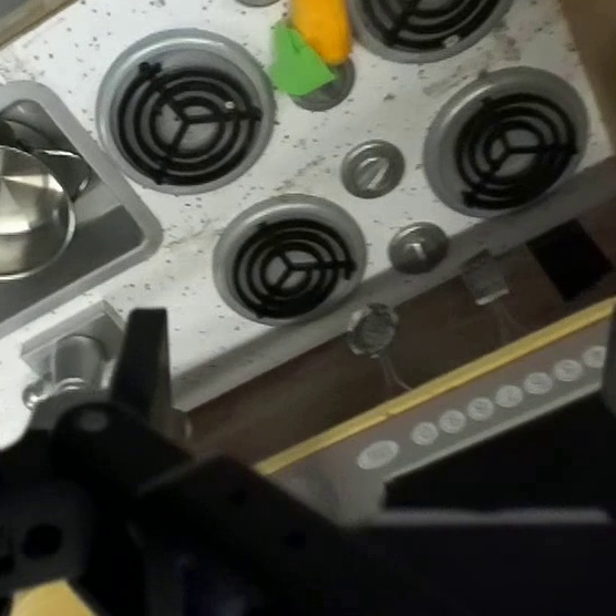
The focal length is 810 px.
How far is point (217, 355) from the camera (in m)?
0.75
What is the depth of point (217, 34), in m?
0.58
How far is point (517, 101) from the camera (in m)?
0.61
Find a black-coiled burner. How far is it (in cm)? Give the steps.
Location: (515, 145)
Edge pixels: (457, 162), (576, 138)
Span in the image = √((576 − 457)² + (162 − 138)²) = 121 px
Actual span ≈ 9.2 cm
Depth = focal length × actual span ÷ span in the image = 810 × 9.2 ÷ 121 = 61.6 cm
